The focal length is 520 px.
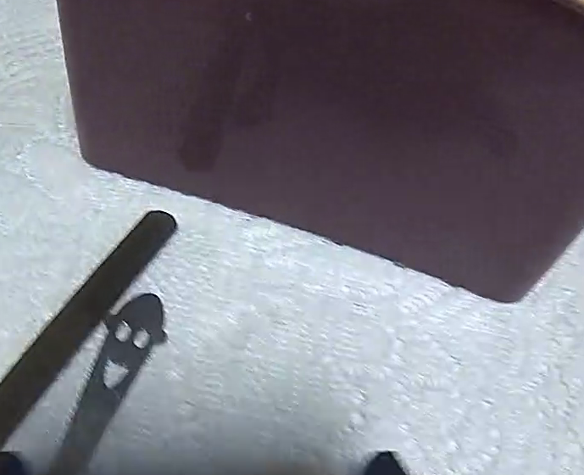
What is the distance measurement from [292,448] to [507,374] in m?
0.08

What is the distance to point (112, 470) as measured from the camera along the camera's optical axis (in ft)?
0.37

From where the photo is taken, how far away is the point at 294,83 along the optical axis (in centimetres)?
13.7

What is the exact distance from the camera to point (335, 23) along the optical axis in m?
0.12

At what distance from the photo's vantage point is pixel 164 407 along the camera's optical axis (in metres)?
0.13

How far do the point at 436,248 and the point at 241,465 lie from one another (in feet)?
0.30

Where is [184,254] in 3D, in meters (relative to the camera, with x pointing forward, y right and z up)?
(0.160, -0.033, -0.005)

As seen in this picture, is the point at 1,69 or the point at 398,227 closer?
the point at 398,227

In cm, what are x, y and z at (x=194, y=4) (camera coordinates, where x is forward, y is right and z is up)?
(12.5, -2.3, 6.1)

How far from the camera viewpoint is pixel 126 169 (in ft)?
0.58

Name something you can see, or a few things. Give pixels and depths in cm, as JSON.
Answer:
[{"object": "large spoon", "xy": [63, 335], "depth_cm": 13.1}, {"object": "smiley-face handle", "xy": [113, 369], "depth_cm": 12.9}, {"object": "dark purple utensil holder", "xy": [352, 98], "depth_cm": 13.6}]

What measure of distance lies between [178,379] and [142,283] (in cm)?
3.3

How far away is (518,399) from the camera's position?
0.489 ft

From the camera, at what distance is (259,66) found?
0.14 metres

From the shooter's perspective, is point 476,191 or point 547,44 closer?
point 547,44

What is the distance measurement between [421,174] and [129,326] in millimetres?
94

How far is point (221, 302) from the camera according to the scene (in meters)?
0.15

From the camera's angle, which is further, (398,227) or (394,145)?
(398,227)
